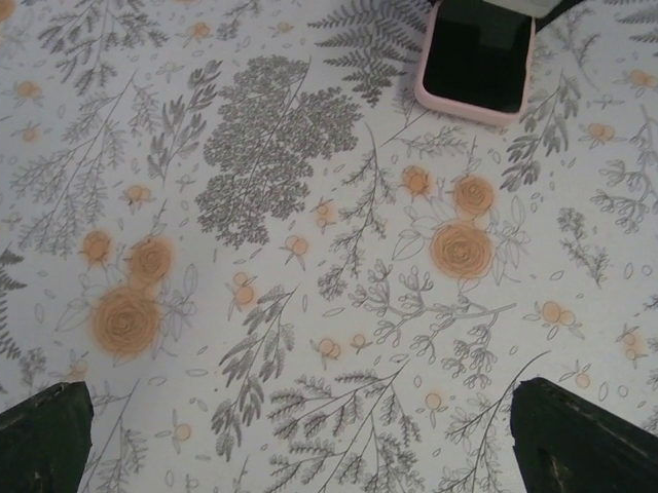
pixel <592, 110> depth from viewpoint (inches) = 13.1
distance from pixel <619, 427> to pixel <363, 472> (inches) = 8.3
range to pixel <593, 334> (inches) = 11.2
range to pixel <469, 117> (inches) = 12.7
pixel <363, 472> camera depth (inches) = 10.0
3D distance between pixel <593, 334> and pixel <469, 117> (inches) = 6.4
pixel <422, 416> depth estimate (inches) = 10.4
